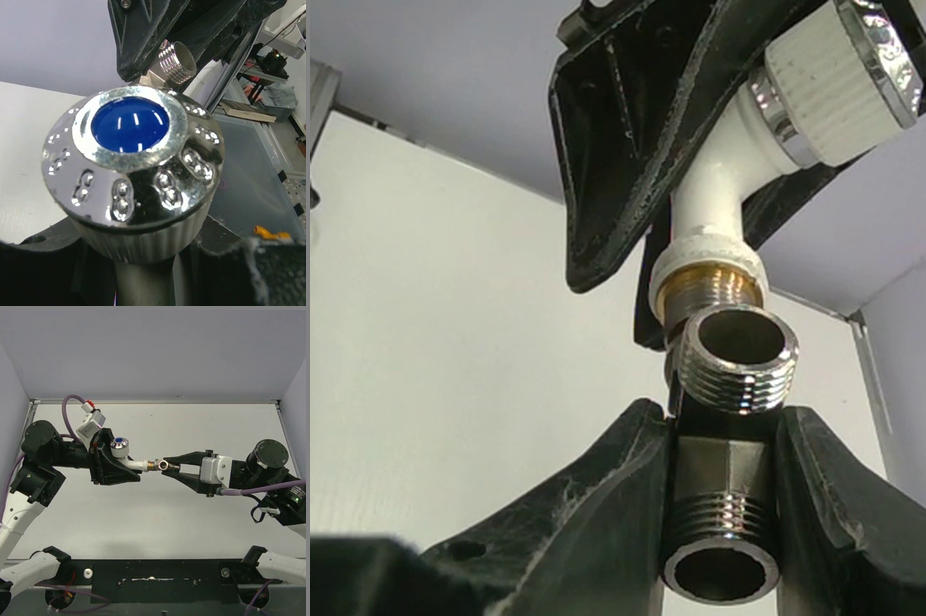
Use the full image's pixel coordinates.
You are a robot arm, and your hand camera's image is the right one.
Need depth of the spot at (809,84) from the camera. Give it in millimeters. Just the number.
178
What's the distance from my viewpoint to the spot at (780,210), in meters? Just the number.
0.223
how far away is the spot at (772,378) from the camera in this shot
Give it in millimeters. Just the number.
125
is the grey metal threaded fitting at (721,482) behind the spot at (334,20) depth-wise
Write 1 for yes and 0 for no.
0
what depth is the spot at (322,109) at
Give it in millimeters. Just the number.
747
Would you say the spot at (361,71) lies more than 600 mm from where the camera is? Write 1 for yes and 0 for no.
1
